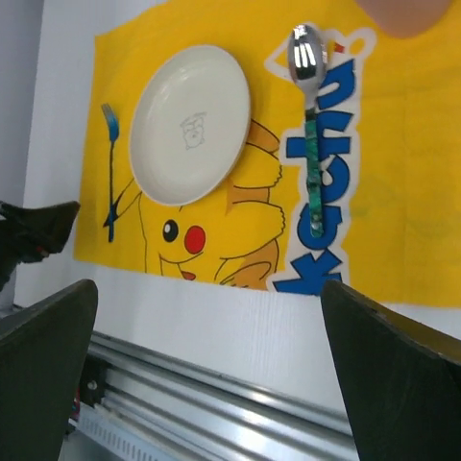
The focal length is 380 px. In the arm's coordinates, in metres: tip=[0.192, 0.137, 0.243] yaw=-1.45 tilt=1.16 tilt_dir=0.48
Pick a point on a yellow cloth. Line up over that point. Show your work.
Yellow cloth: pixel (400, 154)
Where the gripper would land: (376, 289)
Error right in the picture ≈ 0.028 m
Error up in the picture ≈ 0.115 m
Picture right, in the arm's axes = (cos(yaw), sin(yaw)) = (cos(-1.45), sin(-1.45)) = (0.121, -0.993)
Picture up, in the arm's axes = (-sin(yaw), cos(yaw)) = (0.993, 0.121)
Move = error right · picture right + error up · picture up = 0.028 · (0.121, -0.993) + 0.115 · (0.993, 0.121) = (0.118, -0.014) m
Target = tip + move = (0.192, 0.137) + (0.118, -0.014) = (0.310, 0.123) m
Length of the move = √(0.118² + (-0.014)²) = 0.119 m
Lined up before the move (within 0.02 m)? 0.119 ≥ 0.02, so no
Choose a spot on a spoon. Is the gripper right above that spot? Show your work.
Spoon: pixel (306, 52)
Where the gripper would land: (376, 289)
Error right in the picture ≈ -0.044 m
Error up in the picture ≈ 0.230 m
Picture right, in the arm's axes = (cos(yaw), sin(yaw)) = (cos(-1.45), sin(-1.45)) = (0.121, -0.993)
Picture up, in the arm's axes = (-sin(yaw), cos(yaw)) = (0.993, 0.121)
Move = error right · picture right + error up · picture up = -0.044 · (0.121, -0.993) + 0.230 · (0.993, 0.121) = (0.223, 0.072) m
Target = tip + move = (0.192, 0.137) + (0.223, 0.072) = (0.415, 0.209) m
Length of the move = √(0.223² + 0.072²) = 0.234 m
Lined up (within 0.02 m)? 0.234 ≥ 0.02, so no
